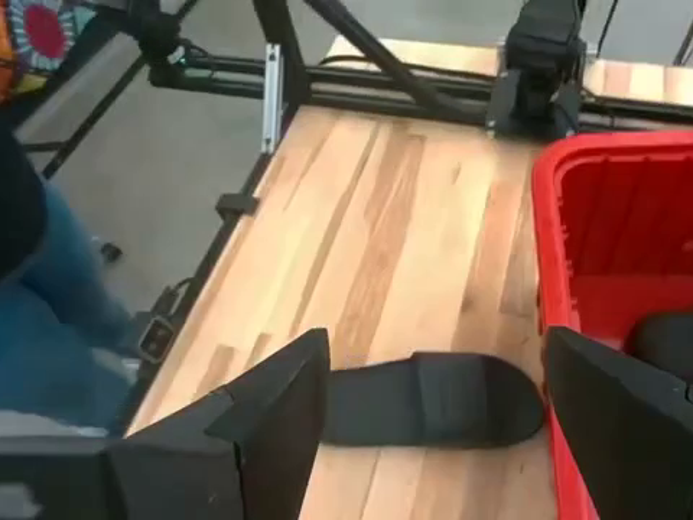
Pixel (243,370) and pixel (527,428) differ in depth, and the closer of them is pixel (527,428).
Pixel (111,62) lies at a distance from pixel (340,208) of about 2.405 metres.
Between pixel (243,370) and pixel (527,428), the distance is 0.312 metres.
